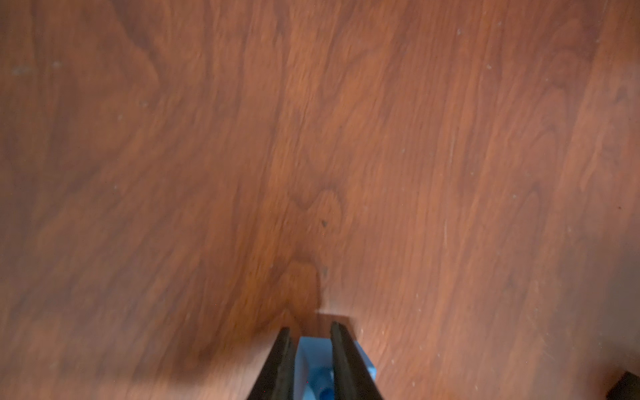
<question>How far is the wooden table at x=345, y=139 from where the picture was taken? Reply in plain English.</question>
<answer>Close to 0.104 metres.</answer>
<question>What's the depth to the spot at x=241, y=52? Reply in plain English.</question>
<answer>0.089 metres from the camera.</answer>
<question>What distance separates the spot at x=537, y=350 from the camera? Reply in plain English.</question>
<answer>It's about 0.153 metres away.</answer>
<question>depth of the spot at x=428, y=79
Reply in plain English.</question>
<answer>It's about 0.113 metres away.</answer>
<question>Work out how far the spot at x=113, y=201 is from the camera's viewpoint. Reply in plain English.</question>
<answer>Estimated at 0.082 metres.</answer>
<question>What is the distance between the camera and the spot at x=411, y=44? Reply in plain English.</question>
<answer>Around 0.108 metres.</answer>
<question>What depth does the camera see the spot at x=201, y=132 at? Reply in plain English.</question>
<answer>Somewhere near 0.088 metres.</answer>
